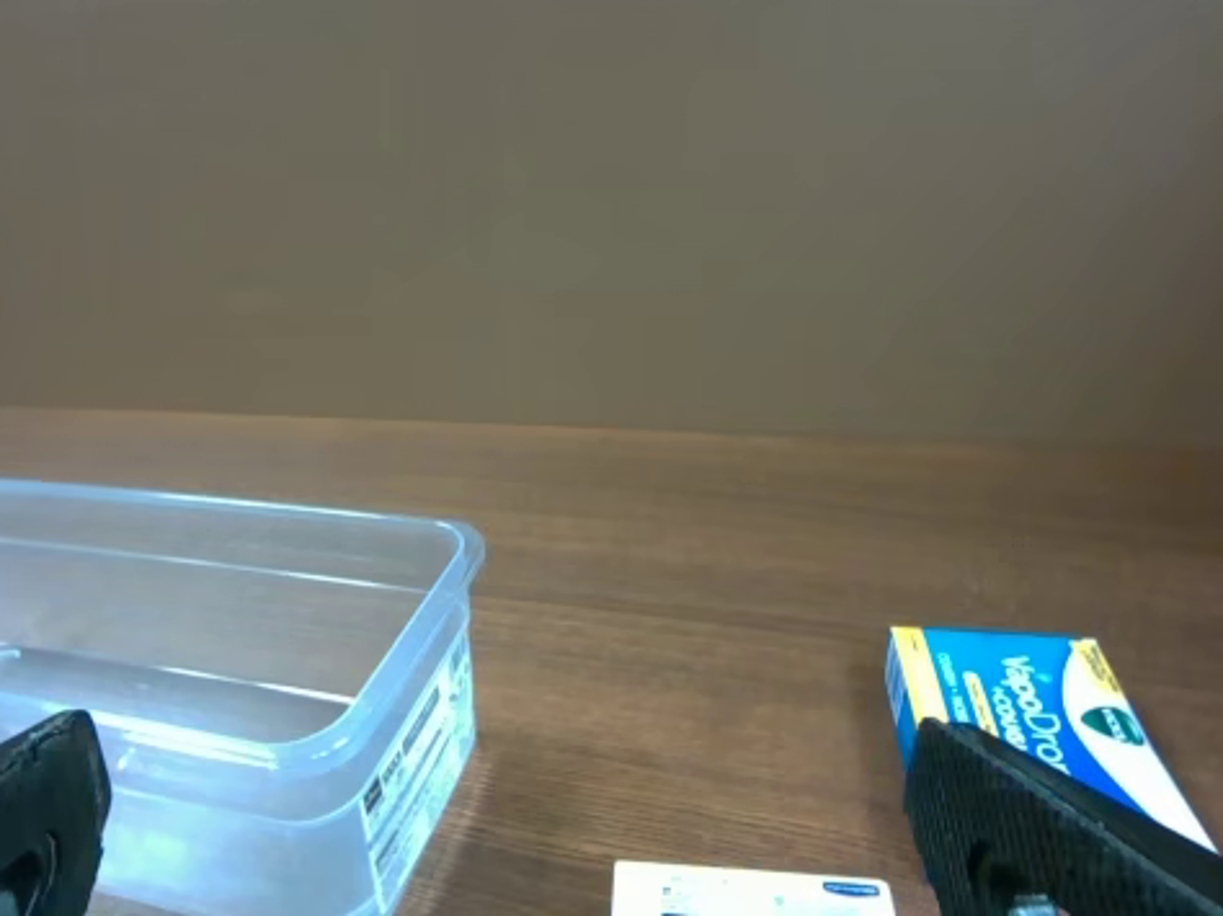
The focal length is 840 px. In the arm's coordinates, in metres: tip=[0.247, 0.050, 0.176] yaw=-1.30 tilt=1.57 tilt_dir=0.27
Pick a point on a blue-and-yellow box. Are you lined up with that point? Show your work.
Blue-and-yellow box: pixel (1028, 723)
Where the gripper would land if it went straight down: below the image
Offset right in the image ≈ 0.168 m
Offset up in the image ≈ 0.161 m
Image right, in the arm's axes = (cos(yaw), sin(yaw)) = (cos(-1.30), sin(-1.30)) = (0.267, -0.964)
Image up, in the arm's axes = (-sin(yaw), cos(yaw)) = (0.964, 0.267)
Move = offset right × image right + offset up × image up = 0.168 × (0.267, -0.964) + 0.161 × (0.964, 0.267) = (0.200, -0.119) m
New position = tip + move = (0.247, 0.050) + (0.200, -0.119) = (0.447, -0.069) m
Length of the move = √(0.200² + (-0.119)²) = 0.233 m
Lined up (within 0.02 m)? 0.233 ≥ 0.02, so no
